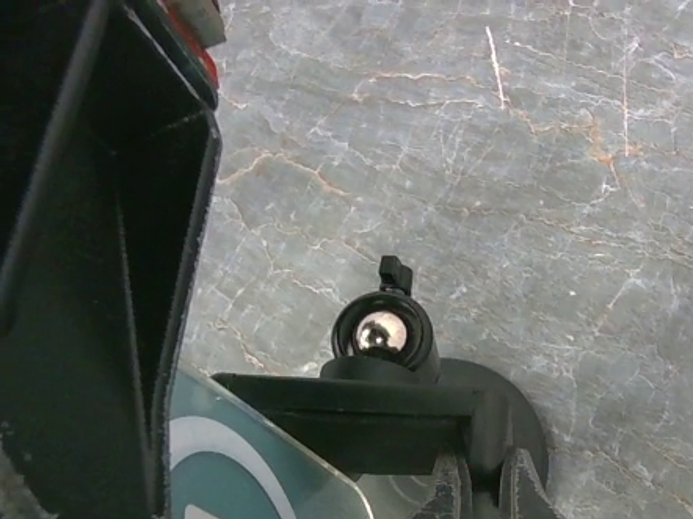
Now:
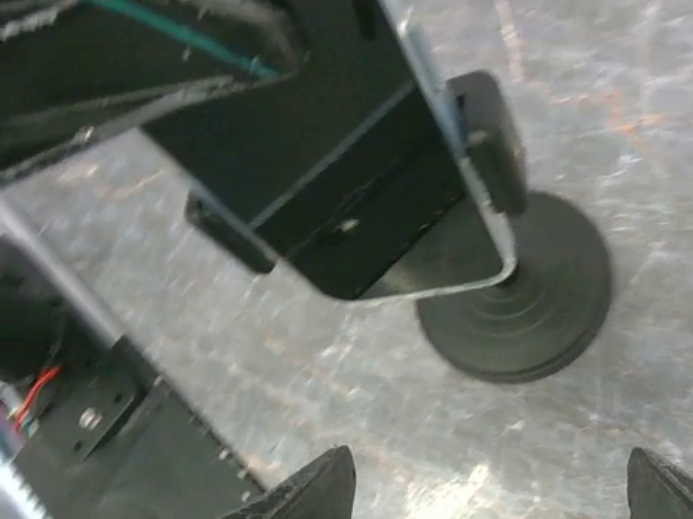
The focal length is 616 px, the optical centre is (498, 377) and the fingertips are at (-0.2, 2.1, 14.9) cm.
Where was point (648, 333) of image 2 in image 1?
[622, 357]
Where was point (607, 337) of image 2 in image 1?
[582, 361]
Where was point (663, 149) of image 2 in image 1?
[641, 179]
